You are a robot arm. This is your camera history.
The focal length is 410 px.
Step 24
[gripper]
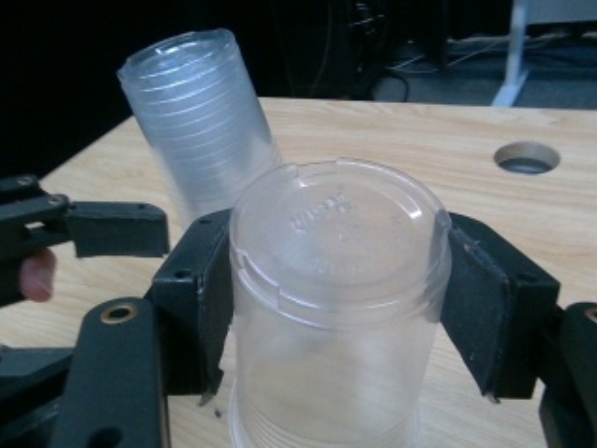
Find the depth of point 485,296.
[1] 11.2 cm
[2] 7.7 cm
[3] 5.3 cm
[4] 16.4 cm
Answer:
2
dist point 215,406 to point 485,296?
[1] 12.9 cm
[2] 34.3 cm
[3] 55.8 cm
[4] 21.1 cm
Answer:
4
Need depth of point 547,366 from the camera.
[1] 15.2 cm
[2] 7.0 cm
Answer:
2
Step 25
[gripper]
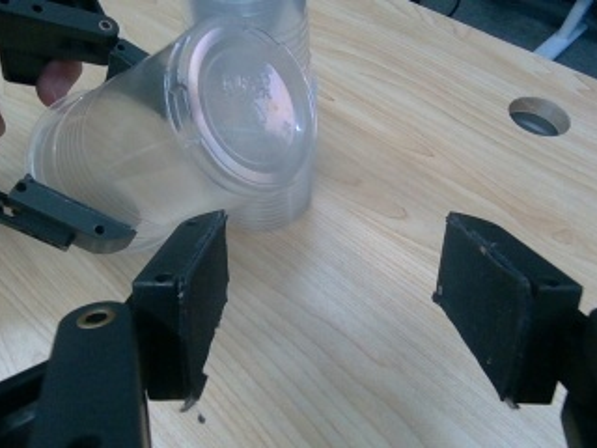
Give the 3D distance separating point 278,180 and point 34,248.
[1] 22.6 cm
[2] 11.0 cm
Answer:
1
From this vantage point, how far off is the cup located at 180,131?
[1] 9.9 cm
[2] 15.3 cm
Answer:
1
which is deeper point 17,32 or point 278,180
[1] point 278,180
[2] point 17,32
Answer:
2
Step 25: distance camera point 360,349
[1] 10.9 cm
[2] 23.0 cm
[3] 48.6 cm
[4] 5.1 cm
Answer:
2
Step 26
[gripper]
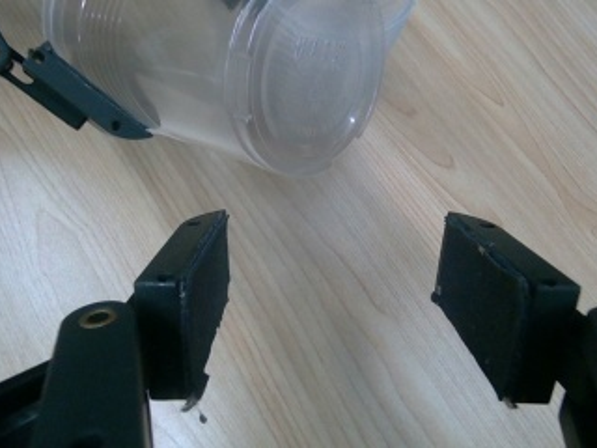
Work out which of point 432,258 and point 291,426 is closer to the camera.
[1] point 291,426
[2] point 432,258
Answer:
1
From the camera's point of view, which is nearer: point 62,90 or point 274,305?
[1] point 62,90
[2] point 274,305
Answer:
1
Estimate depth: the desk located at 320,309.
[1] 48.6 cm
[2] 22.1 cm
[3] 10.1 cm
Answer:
2
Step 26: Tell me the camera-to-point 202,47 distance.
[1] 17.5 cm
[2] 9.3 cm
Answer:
2
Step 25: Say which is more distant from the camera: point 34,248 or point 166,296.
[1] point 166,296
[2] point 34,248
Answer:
2
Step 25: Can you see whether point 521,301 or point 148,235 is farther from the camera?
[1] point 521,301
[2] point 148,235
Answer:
2
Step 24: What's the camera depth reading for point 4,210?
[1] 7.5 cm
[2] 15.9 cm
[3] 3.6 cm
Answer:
2
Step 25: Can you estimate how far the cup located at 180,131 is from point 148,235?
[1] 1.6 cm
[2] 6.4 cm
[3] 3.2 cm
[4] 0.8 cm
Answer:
2
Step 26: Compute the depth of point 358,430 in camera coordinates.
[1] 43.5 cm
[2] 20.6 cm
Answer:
2
